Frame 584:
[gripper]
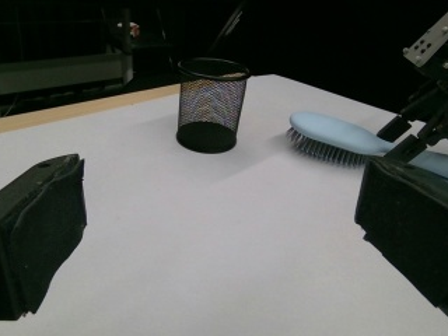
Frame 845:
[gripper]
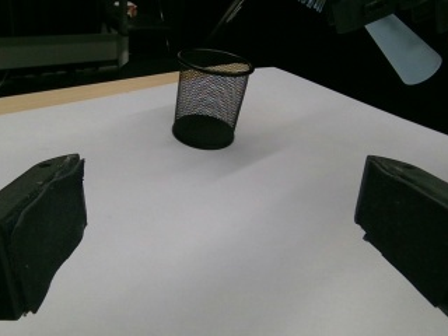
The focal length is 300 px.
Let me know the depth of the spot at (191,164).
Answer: 34.7 cm.
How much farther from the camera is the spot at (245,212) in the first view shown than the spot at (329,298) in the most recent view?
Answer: 6.7 cm.
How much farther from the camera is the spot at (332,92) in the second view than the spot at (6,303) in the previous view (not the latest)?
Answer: 58.8 cm.
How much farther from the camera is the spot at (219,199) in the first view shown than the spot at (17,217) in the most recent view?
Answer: 25.4 cm.
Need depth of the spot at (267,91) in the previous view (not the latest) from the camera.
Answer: 63.3 cm.
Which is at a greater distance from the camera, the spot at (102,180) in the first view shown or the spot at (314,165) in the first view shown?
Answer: The spot at (314,165) in the first view shown.
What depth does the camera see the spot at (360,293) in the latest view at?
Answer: 24.7 cm.
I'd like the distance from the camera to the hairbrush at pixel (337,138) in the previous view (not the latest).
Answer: 38.7 cm.
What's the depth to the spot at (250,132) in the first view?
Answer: 46.0 cm.
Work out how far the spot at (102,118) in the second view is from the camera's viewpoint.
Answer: 39.5 cm.
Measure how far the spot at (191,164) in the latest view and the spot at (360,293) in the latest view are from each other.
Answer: 20.4 cm.
